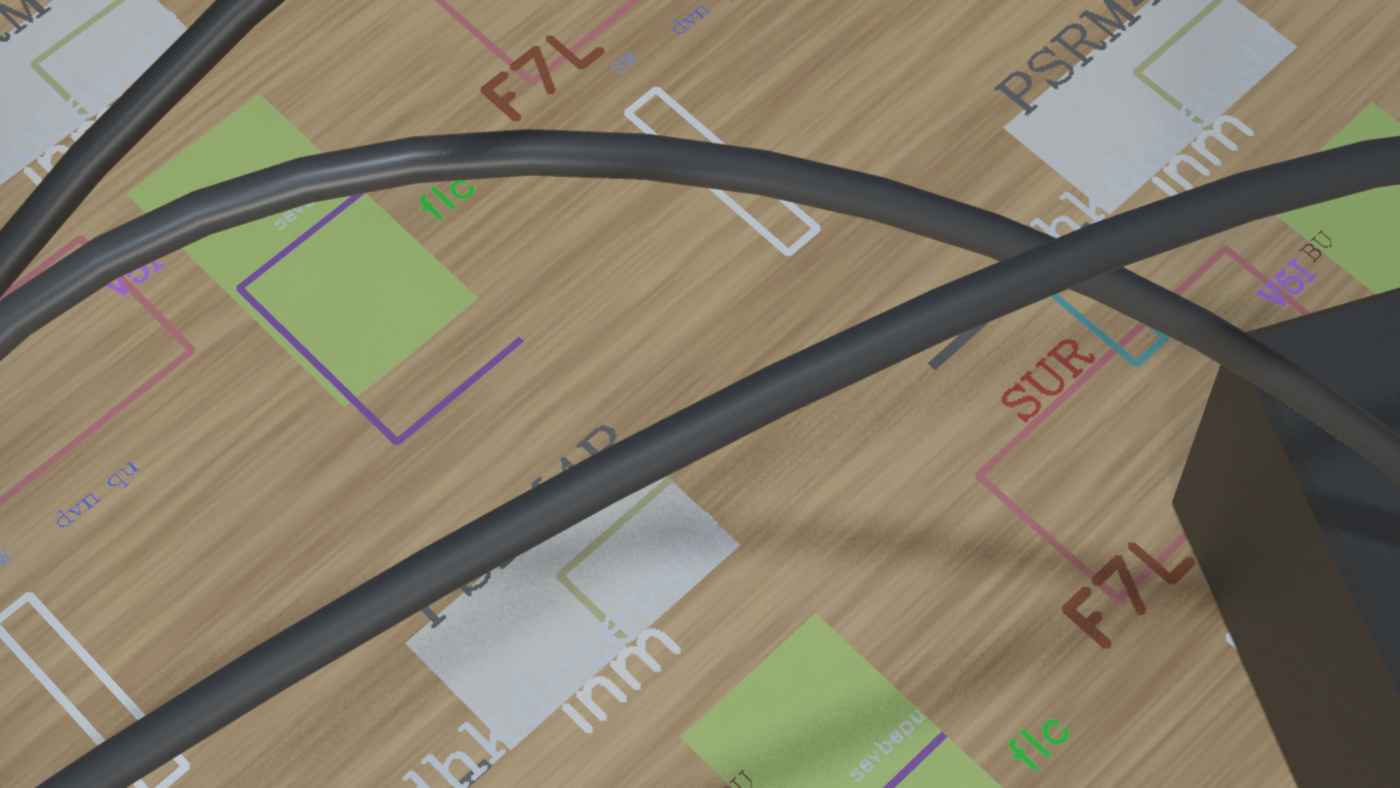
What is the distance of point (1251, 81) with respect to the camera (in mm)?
596

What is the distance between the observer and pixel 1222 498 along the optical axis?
512mm

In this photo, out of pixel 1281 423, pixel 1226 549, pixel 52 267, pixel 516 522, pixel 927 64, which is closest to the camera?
pixel 516 522

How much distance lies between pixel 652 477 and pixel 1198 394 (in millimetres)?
266

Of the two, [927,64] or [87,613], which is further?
[927,64]

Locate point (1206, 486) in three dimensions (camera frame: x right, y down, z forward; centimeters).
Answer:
(10.1, 1.8, 52.0)

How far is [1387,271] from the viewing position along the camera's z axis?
22.55 inches

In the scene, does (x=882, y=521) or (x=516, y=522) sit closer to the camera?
(x=516, y=522)

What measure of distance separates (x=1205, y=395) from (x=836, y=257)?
8.6 cm

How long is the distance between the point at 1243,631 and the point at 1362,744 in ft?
0.174

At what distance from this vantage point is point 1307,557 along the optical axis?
47.4 centimetres

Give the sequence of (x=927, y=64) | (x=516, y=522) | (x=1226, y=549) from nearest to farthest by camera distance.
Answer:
(x=516, y=522)
(x=1226, y=549)
(x=927, y=64)

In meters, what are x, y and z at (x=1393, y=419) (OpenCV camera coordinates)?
(0.125, 0.005, 0.471)

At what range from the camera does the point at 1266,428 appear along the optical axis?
47.6 centimetres

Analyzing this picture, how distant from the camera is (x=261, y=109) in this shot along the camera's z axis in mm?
596

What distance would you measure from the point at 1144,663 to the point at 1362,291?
0.103 meters

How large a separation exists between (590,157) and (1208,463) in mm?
206

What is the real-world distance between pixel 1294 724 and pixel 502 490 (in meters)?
0.169

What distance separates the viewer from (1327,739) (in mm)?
491

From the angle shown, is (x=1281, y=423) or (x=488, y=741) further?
(x=488, y=741)

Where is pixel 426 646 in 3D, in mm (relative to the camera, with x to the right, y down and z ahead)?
(-56, 52, 534)

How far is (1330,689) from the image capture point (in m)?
0.482

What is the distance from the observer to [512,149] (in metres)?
0.348
